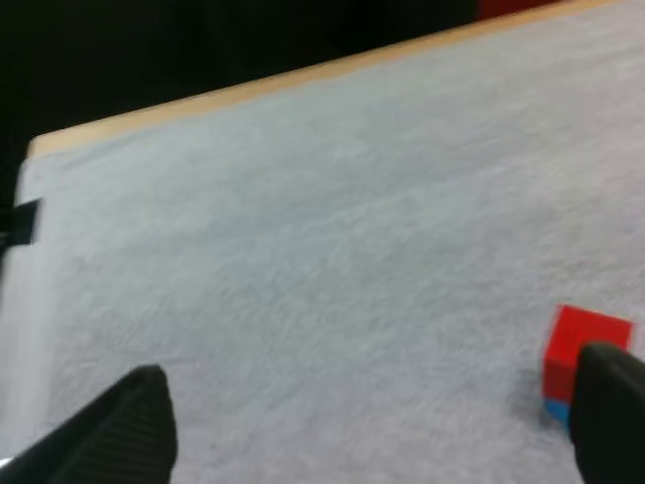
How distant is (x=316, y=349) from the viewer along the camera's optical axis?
471 mm

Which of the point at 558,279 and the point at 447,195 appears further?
the point at 447,195

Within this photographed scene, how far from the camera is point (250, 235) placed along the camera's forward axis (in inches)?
23.09

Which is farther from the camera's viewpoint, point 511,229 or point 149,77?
point 149,77

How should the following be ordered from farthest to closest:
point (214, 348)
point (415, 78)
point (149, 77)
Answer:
point (149, 77) > point (415, 78) > point (214, 348)

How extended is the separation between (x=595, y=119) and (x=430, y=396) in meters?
0.323

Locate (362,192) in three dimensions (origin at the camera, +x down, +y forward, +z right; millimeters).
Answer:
(-59, 600, 26)

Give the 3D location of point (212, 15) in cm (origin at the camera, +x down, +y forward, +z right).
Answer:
(-32.5, 84.8, -16.9)

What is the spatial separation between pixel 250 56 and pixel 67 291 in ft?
1.501

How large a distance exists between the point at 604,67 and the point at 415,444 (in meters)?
0.449

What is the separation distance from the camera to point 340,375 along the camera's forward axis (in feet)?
1.474

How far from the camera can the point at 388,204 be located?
0.576 metres

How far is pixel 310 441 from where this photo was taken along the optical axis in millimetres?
418

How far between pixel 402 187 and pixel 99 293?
0.978 ft

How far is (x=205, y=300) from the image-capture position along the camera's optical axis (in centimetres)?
53.0

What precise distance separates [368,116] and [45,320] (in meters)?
0.393

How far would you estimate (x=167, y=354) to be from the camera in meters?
0.492

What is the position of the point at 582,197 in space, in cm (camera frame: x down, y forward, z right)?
(-4.6, 50.8, 20.3)

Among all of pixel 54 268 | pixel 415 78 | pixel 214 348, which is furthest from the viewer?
pixel 415 78

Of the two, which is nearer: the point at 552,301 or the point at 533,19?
the point at 552,301

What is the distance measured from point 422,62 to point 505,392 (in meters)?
0.472

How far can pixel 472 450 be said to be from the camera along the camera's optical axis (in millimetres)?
384

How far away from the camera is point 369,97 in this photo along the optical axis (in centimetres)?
72.6
